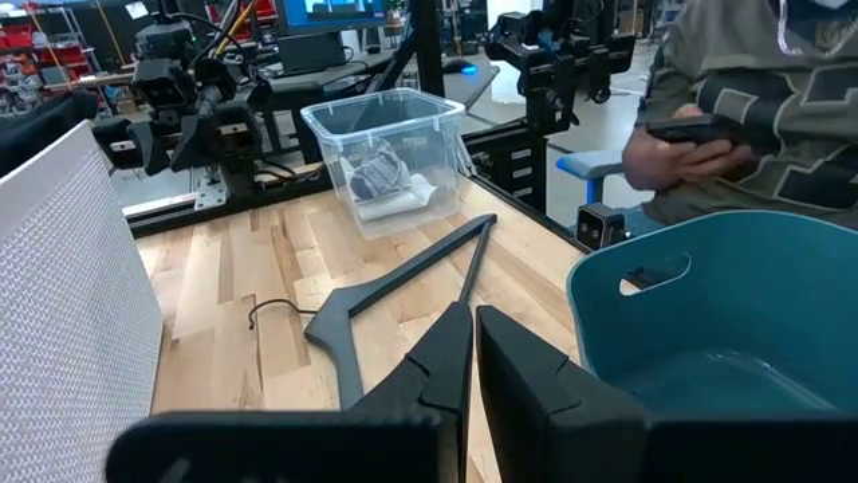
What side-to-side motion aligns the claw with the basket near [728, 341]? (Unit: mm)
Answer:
232 mm right
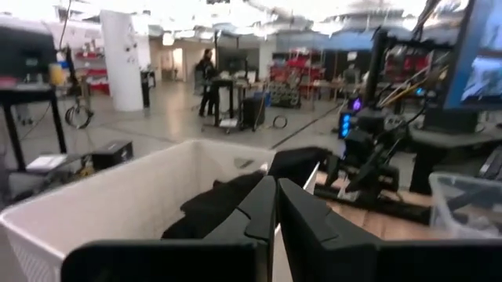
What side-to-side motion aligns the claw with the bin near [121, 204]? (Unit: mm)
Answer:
239 mm left
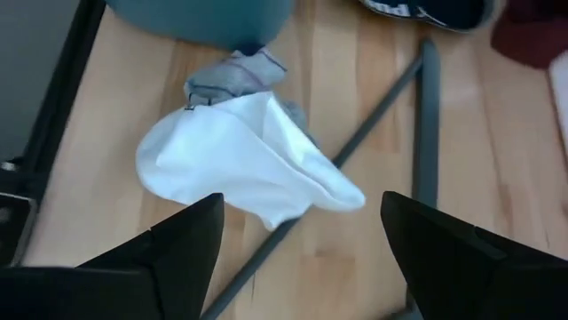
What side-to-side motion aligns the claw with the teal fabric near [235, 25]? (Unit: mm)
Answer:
47 mm left
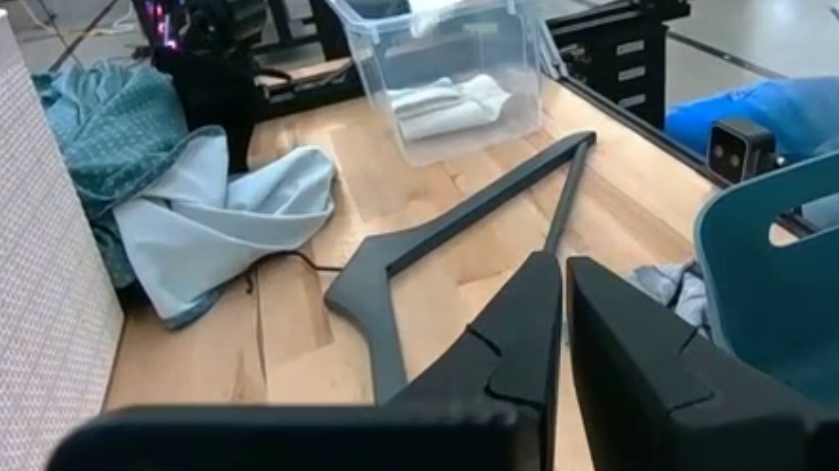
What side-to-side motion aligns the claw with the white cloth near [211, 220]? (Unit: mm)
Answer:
227 mm left
